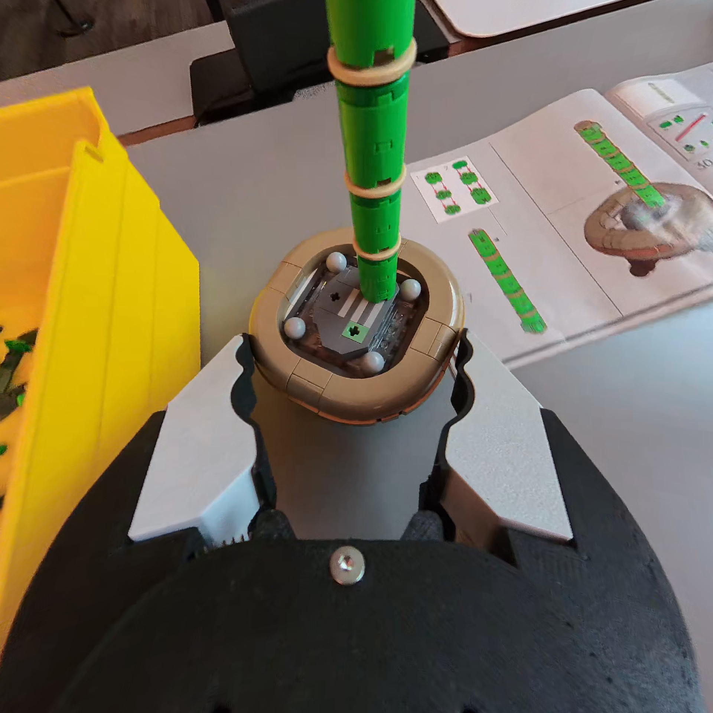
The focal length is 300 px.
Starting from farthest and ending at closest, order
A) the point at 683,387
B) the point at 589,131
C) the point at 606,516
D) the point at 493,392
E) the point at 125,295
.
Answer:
1. the point at 589,131
2. the point at 683,387
3. the point at 125,295
4. the point at 493,392
5. the point at 606,516

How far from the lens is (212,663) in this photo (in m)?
0.04

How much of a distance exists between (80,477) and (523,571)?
0.392 ft

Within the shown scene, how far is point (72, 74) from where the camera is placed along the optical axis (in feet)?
1.10

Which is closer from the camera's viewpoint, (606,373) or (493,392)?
(493,392)

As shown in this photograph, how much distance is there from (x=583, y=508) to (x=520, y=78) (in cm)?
34.9

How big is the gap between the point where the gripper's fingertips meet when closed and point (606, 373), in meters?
0.14

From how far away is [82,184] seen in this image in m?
0.12

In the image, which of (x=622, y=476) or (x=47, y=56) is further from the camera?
(x=47, y=56)

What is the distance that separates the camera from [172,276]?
0.581 feet

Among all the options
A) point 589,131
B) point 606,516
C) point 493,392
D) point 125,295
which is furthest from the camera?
point 589,131

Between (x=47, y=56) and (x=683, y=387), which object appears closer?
(x=683, y=387)

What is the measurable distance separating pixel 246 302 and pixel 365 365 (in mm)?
121

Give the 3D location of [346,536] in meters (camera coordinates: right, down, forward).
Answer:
(-0.005, 0.092, 0.152)

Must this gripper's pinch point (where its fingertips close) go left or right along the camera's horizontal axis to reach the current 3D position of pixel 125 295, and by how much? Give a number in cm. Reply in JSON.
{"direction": "left", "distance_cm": 10.0}

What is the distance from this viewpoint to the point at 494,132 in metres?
0.24

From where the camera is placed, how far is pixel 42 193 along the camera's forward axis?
16.1 centimetres

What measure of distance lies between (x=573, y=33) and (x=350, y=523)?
44.6 cm

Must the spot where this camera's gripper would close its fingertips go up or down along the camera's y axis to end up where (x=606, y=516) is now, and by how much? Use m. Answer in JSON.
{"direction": "down", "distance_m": 0.047}

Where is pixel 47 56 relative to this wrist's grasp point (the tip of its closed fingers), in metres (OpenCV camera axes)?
(-1.870, -1.804, 1.659)

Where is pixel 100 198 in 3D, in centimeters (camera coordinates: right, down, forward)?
(-10.8, -6.6, 12.5)

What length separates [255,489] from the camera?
0.235ft

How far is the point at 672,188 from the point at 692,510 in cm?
19.2

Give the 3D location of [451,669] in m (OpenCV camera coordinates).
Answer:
(0.013, 0.042, 0.040)

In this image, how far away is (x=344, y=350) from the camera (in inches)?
5.07

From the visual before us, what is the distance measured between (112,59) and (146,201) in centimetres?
34.8

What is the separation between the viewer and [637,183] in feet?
0.64
